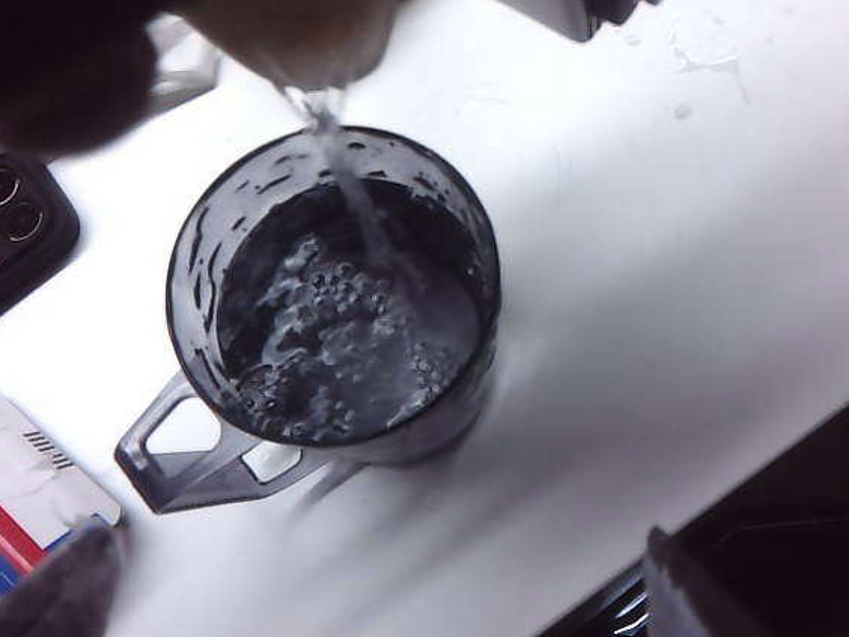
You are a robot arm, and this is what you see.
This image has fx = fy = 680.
Depth to the black phone at (11, 219), please. Measure in inches.
Answer:
around 10.3 inches
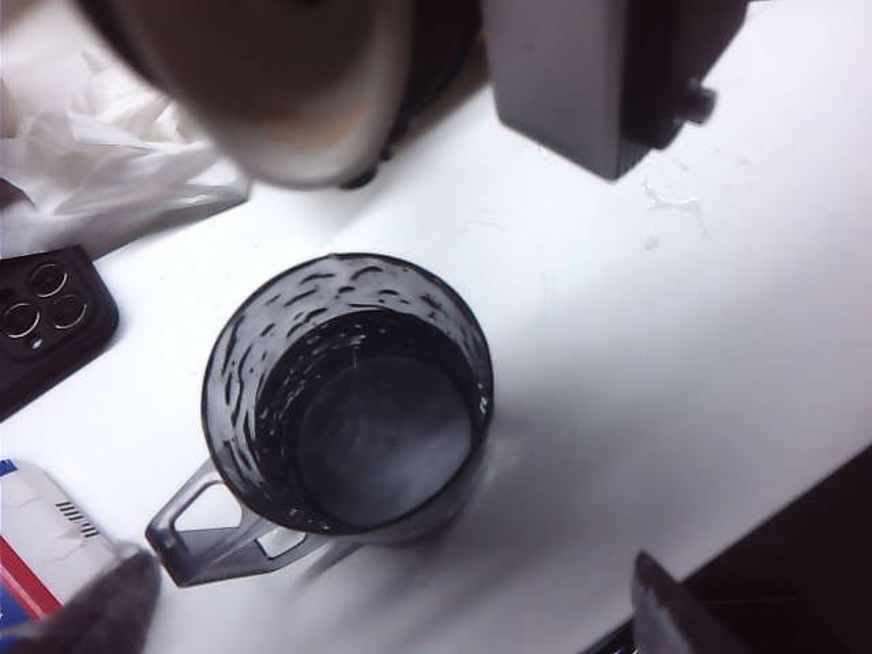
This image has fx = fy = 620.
Depth to the black phone at (59, 312), please. Measure in inches.
Answer:
around 10.5 inches
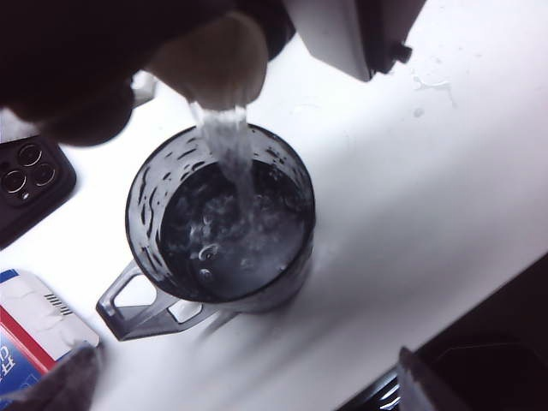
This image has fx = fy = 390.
Depth to the black phone at (37, 173), please. Measure in inches.
Answer:
around 10.3 inches
